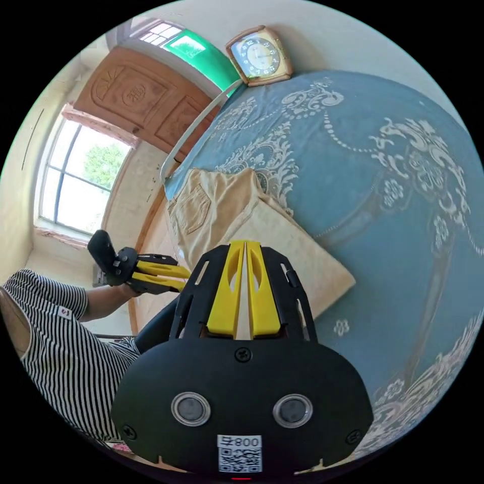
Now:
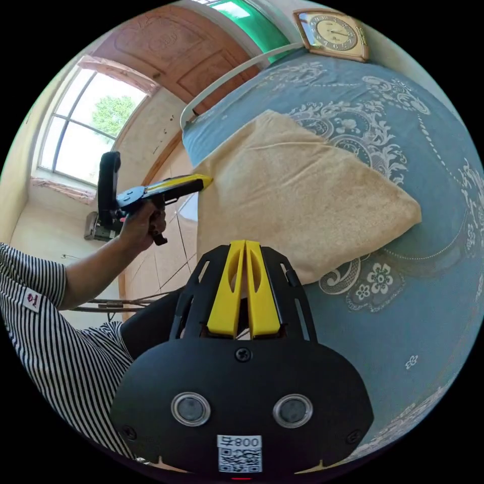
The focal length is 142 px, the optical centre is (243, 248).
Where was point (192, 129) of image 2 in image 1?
[170, 184]
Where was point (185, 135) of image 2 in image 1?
[166, 189]
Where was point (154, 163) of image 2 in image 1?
[149, 210]
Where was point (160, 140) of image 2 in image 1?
[151, 189]
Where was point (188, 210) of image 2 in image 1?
hidden
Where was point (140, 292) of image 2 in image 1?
hidden
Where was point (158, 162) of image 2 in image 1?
[153, 209]
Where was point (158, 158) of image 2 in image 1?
[152, 205]
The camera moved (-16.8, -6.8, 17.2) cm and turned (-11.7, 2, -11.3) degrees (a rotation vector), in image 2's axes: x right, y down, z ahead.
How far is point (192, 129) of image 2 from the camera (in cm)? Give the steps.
Match in image 1: (170, 184)
Lens distortion: too large to triangulate
Depth ~ 63.5 cm
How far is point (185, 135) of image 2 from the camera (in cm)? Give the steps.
Match in image 1: (166, 189)
Lens distortion: too large to triangulate
Depth ~ 66.6 cm
